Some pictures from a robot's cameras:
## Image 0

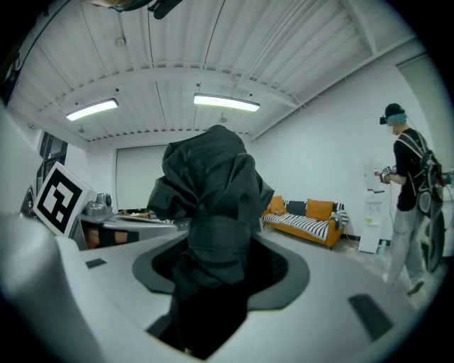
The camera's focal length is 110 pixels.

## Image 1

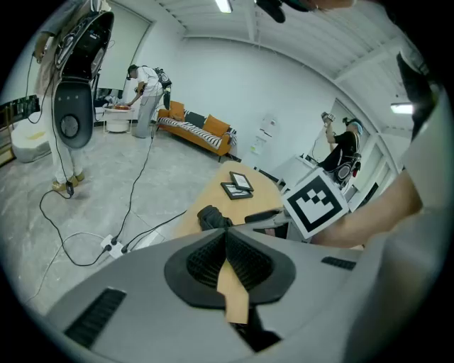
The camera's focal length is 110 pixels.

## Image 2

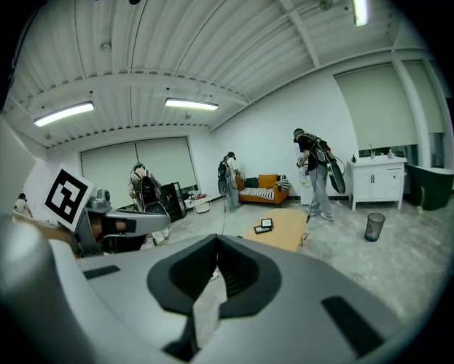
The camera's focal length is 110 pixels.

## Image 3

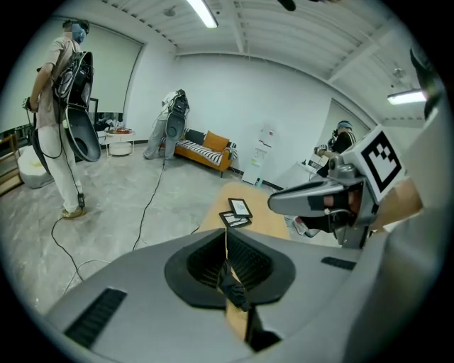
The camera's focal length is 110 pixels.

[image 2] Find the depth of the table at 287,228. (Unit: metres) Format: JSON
{"result_m": 0.89}

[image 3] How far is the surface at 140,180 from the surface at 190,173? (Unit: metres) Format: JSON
{"result_m": 0.81}

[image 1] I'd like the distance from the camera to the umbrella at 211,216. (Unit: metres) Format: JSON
{"result_m": 0.28}

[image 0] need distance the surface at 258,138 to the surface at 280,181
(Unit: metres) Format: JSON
{"result_m": 1.62}

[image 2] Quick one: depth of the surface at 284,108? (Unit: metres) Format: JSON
{"result_m": 2.20}

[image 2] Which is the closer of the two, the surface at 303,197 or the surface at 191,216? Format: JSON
{"result": "surface at 303,197"}

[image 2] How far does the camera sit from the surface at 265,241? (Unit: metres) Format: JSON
{"result_m": 0.82}

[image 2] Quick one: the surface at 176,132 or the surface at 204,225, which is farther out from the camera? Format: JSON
{"result": "surface at 176,132"}

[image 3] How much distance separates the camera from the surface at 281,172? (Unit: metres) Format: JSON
{"result_m": 2.29}

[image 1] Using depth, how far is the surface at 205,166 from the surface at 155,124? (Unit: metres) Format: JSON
{"result_m": 2.27}

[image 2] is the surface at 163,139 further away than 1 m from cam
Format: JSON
{"result": true}

